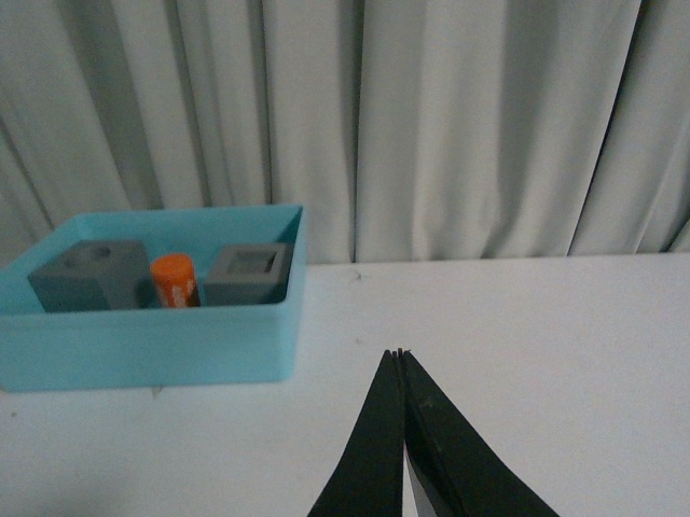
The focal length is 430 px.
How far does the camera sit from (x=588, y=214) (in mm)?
612

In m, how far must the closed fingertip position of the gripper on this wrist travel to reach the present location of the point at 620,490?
0.356

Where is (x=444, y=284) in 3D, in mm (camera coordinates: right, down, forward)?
(137, 29, 593)

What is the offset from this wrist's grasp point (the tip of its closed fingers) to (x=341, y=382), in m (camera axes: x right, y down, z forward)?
(-0.012, 0.101, 0.344)

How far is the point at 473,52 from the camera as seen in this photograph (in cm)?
49.5

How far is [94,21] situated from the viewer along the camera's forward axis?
0.484m

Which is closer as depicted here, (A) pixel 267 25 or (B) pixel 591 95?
(A) pixel 267 25

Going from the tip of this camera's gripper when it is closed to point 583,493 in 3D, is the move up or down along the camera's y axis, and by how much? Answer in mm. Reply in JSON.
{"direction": "down", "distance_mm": 160}

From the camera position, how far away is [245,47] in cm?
48.7

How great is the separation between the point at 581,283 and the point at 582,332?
109mm

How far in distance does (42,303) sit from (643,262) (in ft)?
2.658

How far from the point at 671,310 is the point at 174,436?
0.591 meters

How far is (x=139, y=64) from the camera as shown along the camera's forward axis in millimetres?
479

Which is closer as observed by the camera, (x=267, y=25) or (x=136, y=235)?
(x=267, y=25)

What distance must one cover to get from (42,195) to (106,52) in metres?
0.216

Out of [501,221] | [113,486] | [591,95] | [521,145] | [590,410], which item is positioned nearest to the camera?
[113,486]

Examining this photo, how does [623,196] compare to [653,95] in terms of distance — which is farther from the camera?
[623,196]

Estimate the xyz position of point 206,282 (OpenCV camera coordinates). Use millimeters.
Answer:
(-148, 20, 456)

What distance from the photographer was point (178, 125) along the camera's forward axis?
0.530 metres

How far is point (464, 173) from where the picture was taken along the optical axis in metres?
0.575

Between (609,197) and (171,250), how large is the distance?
0.614m

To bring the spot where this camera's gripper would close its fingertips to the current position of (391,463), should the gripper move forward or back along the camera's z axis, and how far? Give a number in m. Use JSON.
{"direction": "back", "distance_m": 0.035}

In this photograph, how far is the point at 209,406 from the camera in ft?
1.378

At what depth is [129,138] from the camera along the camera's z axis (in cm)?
55.3

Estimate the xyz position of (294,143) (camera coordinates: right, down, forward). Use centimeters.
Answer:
(-6.5, -15.4, 54.9)

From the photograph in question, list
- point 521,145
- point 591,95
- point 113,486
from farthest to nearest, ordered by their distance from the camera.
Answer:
1. point 521,145
2. point 591,95
3. point 113,486

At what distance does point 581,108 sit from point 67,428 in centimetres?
65.8
